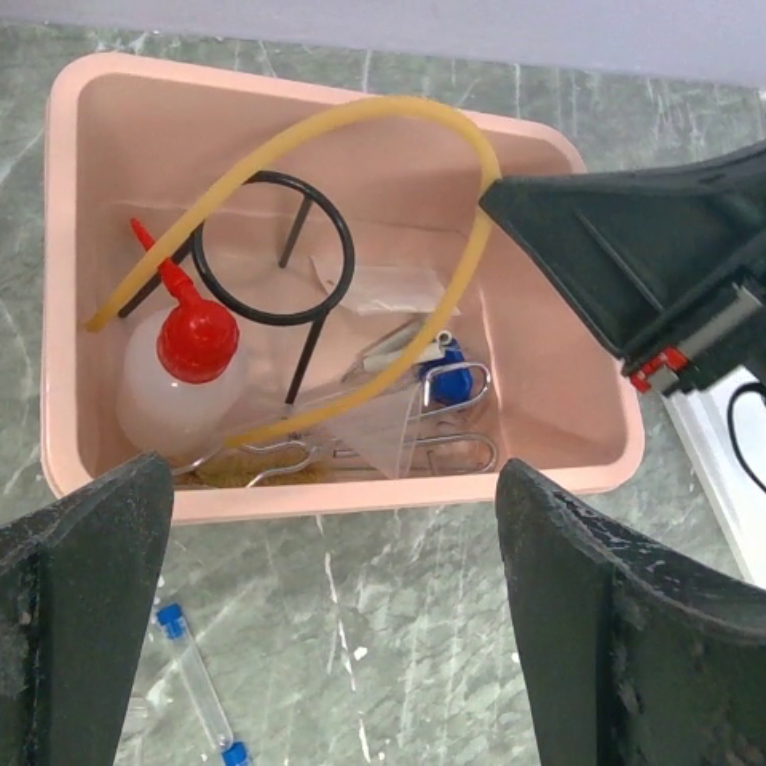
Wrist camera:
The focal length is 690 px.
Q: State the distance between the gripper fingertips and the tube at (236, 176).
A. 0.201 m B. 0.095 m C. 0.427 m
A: A
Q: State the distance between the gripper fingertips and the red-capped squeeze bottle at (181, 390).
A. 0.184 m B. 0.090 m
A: A
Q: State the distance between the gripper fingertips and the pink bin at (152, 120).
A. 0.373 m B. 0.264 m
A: B
